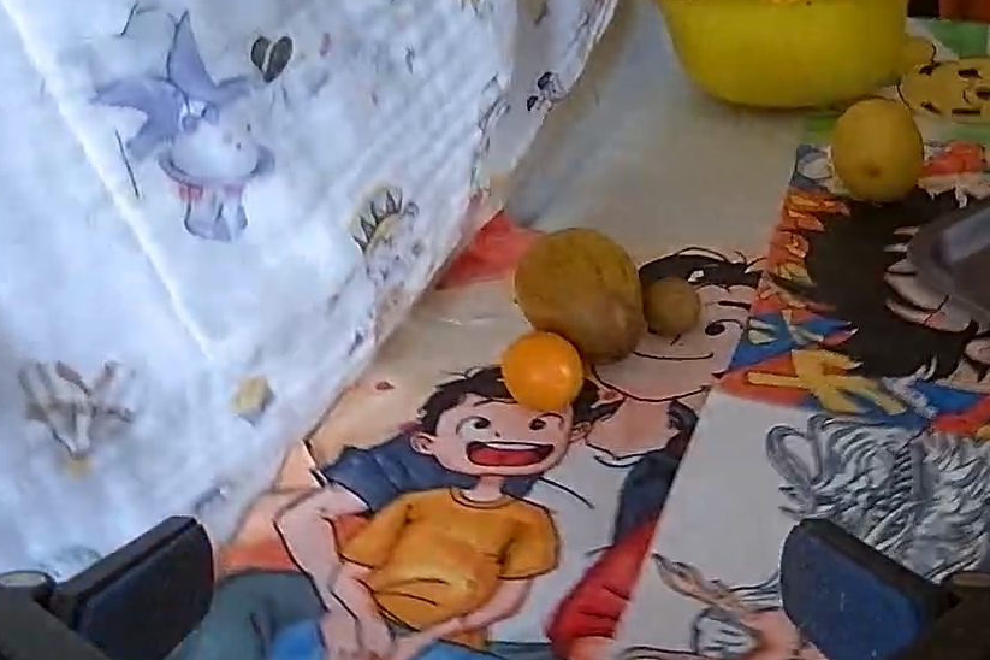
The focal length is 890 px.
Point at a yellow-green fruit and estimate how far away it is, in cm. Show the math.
Pixel: (580, 286)
Edge pixels: (525, 255), (643, 326)
Apparent size = √((643 - 525)² + (326 - 255)²) = 138 px
Real size ≈ 6.1 cm
Depth = focal length × real size / apparent size = 890 × 6.1 / 138 = 39.3 cm
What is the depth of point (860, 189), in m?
0.453
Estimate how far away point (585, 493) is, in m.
0.327
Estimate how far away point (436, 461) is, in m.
0.355
